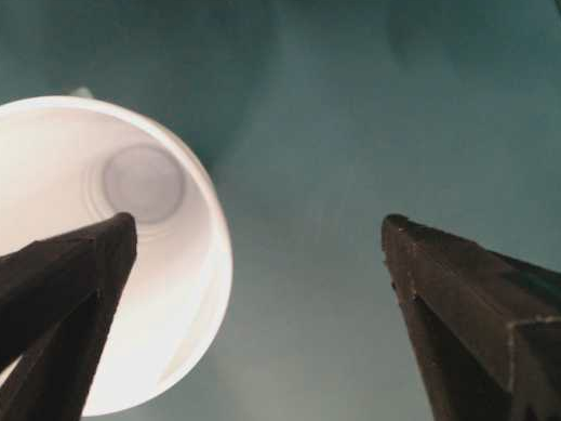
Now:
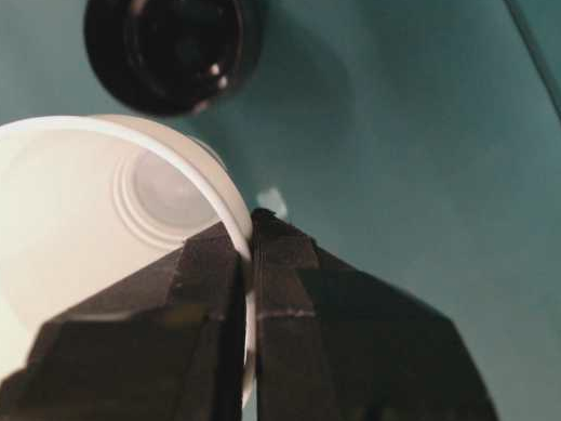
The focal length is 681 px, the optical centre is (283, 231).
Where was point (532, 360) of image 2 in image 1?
hidden
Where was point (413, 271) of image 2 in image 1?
[320, 208]
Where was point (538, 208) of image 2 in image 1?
[519, 99]
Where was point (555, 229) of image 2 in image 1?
[544, 134]
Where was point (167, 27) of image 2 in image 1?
out of view
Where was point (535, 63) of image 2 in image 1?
out of view
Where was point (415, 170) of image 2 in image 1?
[316, 40]
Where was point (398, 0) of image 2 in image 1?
out of view
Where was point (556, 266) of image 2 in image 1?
[545, 194]
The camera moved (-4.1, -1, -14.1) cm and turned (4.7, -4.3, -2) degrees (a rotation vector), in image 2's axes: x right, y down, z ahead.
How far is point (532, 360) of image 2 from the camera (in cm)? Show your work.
Match in image 1: hidden, so can't triangulate
Estimated depth ≈ 36.9 cm
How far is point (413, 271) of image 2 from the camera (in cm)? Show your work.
Match in image 1: (320, 208)
Lens distortion: small
With the camera's turn undone = (320, 208) rotated by (-4.7, 4.3, 2) degrees = (371, 266)
Disparity in x = 371 - 413 = -42 px
Pixels from centre = 371 - 283 = 88 px
Depth = (focal length × move right - pixels from centre × move ahead) / disparity = (681 × (-4.1) - 88 × (-14.1)) / (-42) = (-2792.1 - (-1240.8)) / (-42) = -1551.3 / (-42) = 36.9 cm
